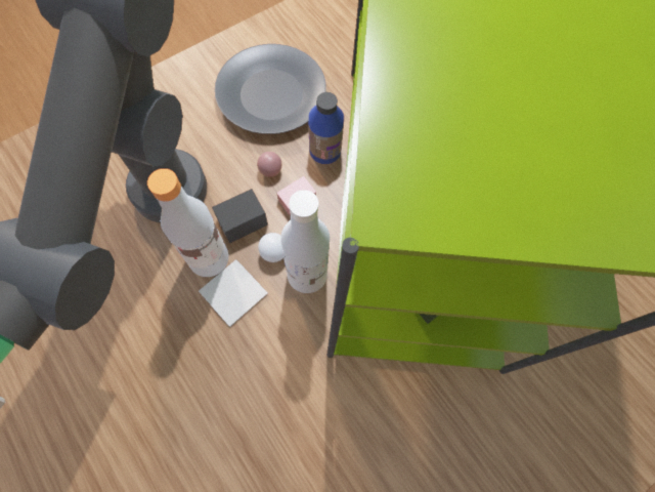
How far does the bottle located at (305, 244) lie from the point of view of this shot?
Answer:
0.542 meters
Depth order question: does the point at (494, 332) come after the tile located at (232, 292) going away from the camera? Yes or no?
Answer:
No
Measure the point at (388, 357) to the ball located at (271, 247), straight line.
Answer:
0.224 meters
Estimate depth: the ball located at (271, 247).
Answer:
0.673 meters
From the camera, how far is the point at (388, 357)?
Answer:
0.653 meters
In terms of distance from the camera, does the point at (83, 465) exceed the point at (628, 119)? Yes or no?
Answer:
Yes
From the camera, how far is the point at (424, 480)?
Answer:
0.604 meters
